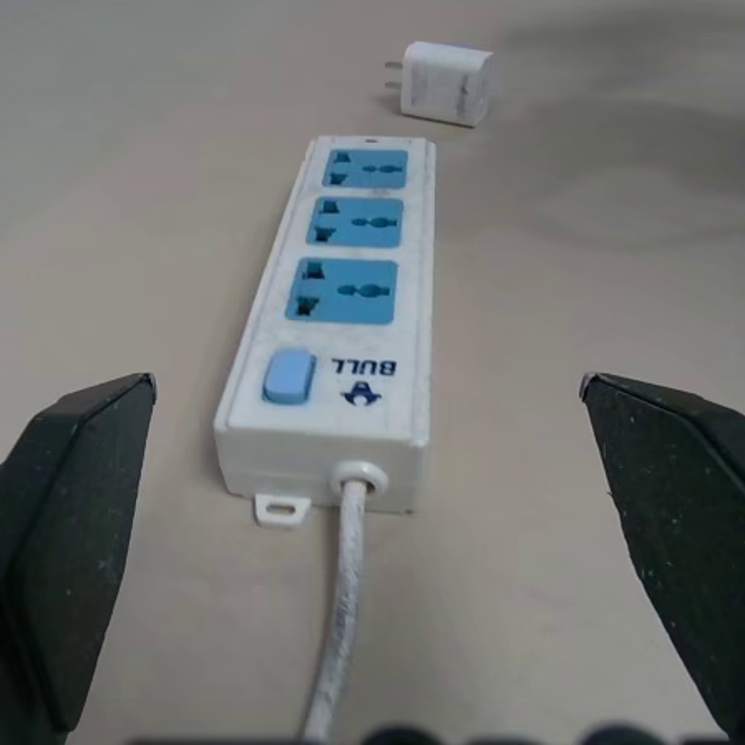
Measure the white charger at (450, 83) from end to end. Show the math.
Physical span ≈ 4.6 cm
Endpoints: (402, 75), (490, 91)
Span in pixels = √((490 − 402)² + (91 − 75)²) = 89 px
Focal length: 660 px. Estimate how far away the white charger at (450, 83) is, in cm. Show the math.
Distance = focal length × physical span / span in pixels = 660 × 4.6 / 89 = 34.1 cm
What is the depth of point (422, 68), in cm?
33.0
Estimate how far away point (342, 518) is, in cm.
16.7
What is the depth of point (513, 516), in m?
0.178
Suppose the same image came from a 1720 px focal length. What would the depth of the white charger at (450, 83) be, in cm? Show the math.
Distance = focal length × physical span / span in pixels = 1720 × 4.6 / 89 = 88.9 cm
